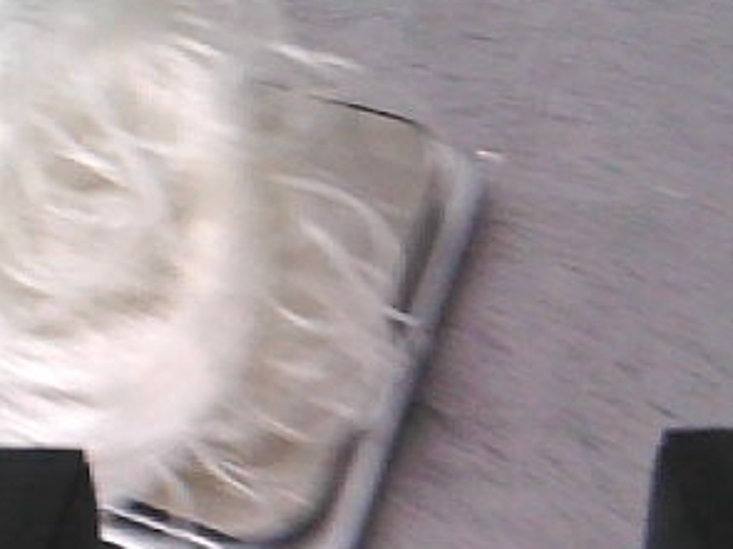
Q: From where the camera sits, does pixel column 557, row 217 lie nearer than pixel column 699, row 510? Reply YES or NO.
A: NO
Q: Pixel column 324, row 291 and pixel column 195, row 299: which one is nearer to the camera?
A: Pixel column 195, row 299
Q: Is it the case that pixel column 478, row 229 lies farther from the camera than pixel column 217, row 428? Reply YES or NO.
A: YES
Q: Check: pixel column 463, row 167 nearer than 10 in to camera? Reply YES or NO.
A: NO
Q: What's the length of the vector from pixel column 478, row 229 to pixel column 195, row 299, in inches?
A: 5.8 in
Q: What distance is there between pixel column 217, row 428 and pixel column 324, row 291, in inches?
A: 1.8 in
